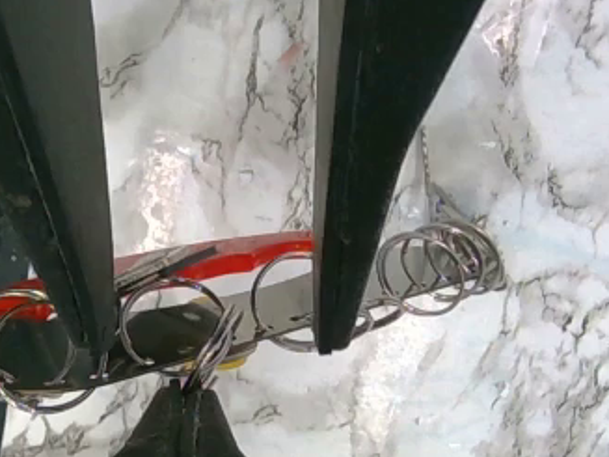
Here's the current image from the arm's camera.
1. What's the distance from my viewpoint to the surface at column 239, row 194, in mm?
307 mm
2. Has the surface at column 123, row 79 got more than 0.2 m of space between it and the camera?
Yes
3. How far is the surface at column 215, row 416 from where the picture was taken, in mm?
123 mm
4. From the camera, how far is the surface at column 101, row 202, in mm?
116 mm
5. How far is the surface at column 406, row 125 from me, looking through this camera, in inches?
3.4 in
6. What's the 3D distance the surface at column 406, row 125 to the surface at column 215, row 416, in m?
0.063 m
